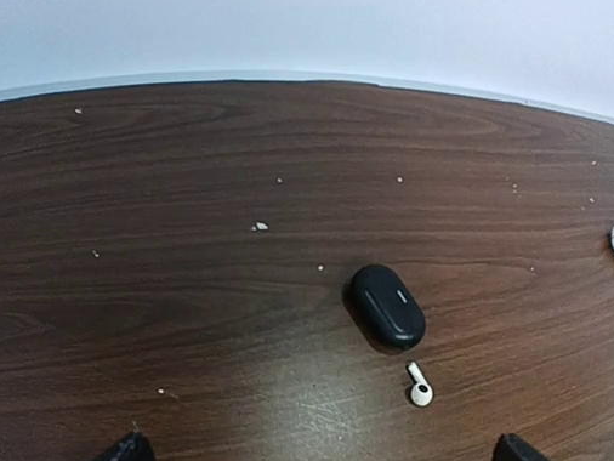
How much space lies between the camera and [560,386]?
11.43 inches

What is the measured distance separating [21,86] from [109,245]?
0.235m

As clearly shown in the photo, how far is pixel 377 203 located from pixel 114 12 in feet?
0.995

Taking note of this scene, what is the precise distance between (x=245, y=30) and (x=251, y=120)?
0.098m

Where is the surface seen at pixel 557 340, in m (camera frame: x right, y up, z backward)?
(0.228, -0.098, -0.314)

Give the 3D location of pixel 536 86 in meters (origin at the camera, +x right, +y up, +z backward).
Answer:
(0.334, 0.215, -0.511)

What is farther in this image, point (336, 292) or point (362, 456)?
point (336, 292)

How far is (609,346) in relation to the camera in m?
0.323

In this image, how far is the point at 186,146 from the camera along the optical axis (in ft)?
1.115

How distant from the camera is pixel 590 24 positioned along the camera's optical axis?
417 mm

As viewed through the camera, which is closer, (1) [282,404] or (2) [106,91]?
(1) [282,404]

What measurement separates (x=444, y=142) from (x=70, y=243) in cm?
36.6

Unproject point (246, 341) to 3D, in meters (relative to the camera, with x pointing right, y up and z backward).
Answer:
(-0.040, -0.074, -0.265)

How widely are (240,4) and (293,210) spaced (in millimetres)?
208

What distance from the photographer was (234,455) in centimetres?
22.5

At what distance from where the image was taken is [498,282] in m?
0.333

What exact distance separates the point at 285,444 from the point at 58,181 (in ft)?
0.884

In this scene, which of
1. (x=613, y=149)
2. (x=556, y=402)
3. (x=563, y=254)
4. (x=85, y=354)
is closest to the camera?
(x=85, y=354)

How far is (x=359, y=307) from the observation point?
283 mm

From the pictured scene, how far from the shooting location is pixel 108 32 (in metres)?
0.333

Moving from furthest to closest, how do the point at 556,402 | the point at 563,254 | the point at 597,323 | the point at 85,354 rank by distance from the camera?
the point at 563,254
the point at 597,323
the point at 556,402
the point at 85,354

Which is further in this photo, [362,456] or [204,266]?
[204,266]

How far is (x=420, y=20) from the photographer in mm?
399
